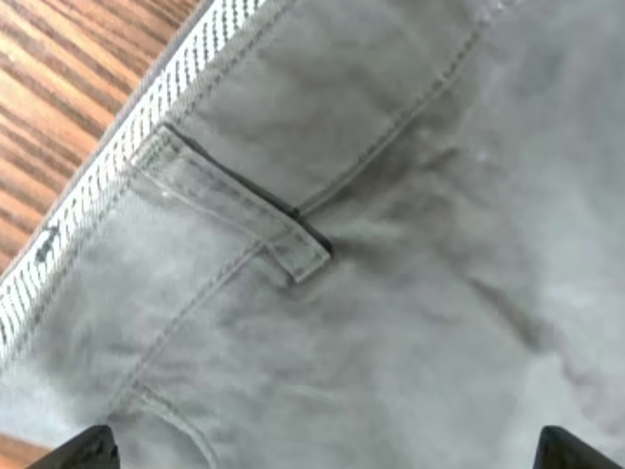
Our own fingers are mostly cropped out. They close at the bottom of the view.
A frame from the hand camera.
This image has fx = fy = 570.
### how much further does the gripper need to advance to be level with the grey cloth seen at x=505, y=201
The approach-axis offset between the TCP and the grey cloth seen at x=505, y=201 is 78 millimeters.

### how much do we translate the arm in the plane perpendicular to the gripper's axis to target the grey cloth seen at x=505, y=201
To point right at the grey cloth seen at x=505, y=201, I need to shift 49 millimeters to the right and 16 millimeters up.

